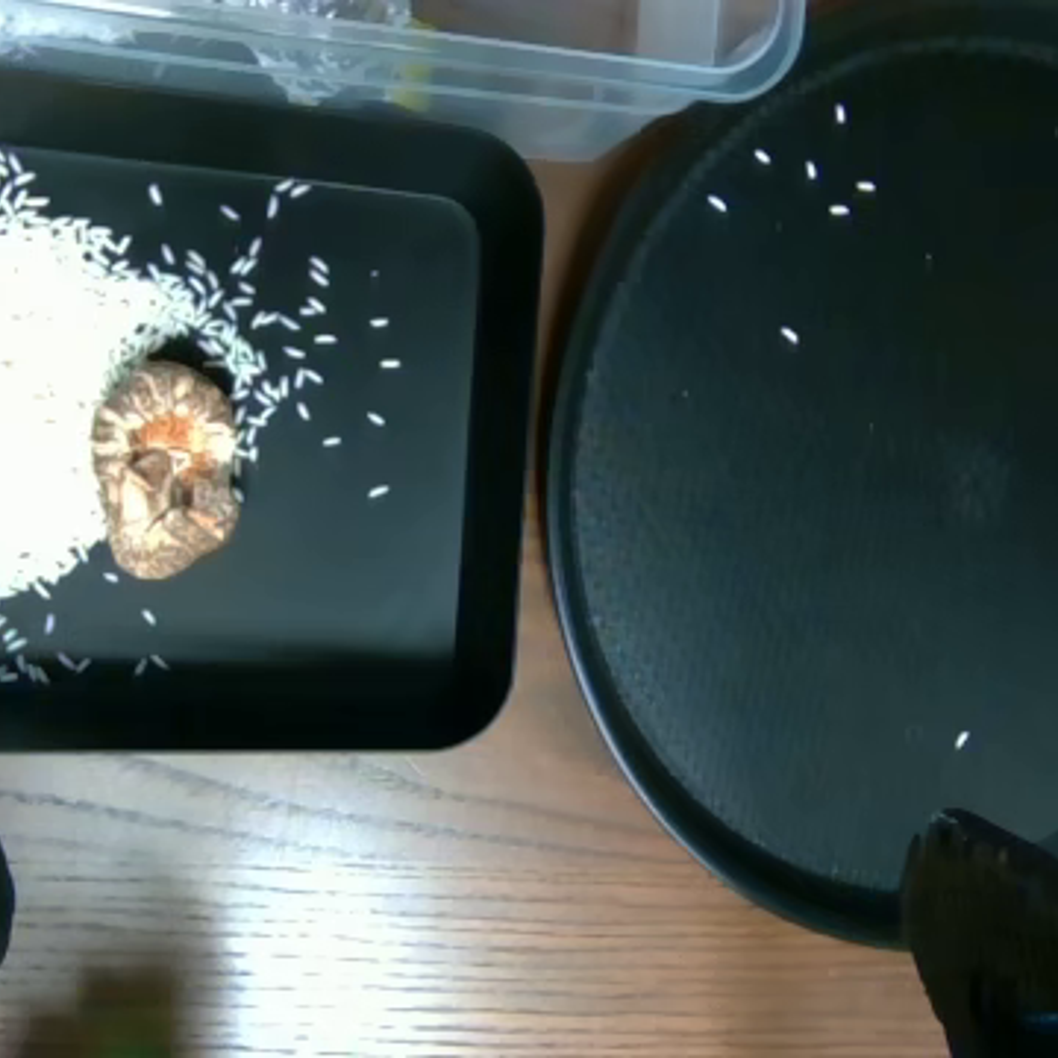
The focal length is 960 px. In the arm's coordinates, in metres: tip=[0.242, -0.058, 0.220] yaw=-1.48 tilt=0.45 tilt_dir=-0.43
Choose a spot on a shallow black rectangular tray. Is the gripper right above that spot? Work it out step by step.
Shallow black rectangular tray: at (339, 630)
Where the gripper would land: (297, 583)
Gap right in the image ≈ 0.014 m
Gap up in the image ≈ -0.015 m
Image right, in the arm's axes = (cos(yaw), sin(yaw)) = (cos(-1.48), sin(-1.48)) = (0.091, -0.996)
Image up, in the arm's axes = (-sin(yaw), cos(yaw)) = (0.996, 0.091)
Move = gap right · image right + gap up · image up = 0.014 · (0.091, -0.996) + (-0.015) · (0.996, 0.091) = (-0.014, -0.015) m
New position = tip + move = (0.242, -0.058) + (-0.014, -0.015) = (0.228, -0.073) m
Distance to move = √((-0.014)² + (-0.015)²) = 0.021 m
Lined up (within 0.02 m)? 0.021 ≥ 0.02, so no
